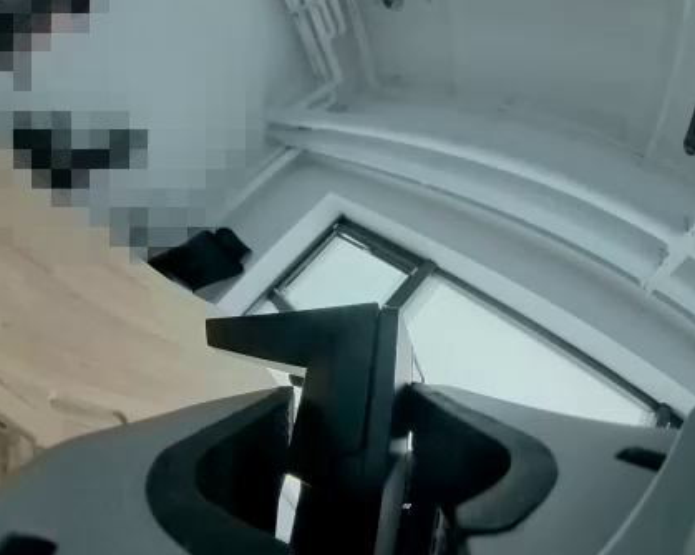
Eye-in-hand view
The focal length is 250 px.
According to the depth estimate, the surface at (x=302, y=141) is 198 cm from the camera.
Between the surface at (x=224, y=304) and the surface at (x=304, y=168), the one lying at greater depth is the surface at (x=304, y=168).
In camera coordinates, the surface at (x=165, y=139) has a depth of 171 cm.
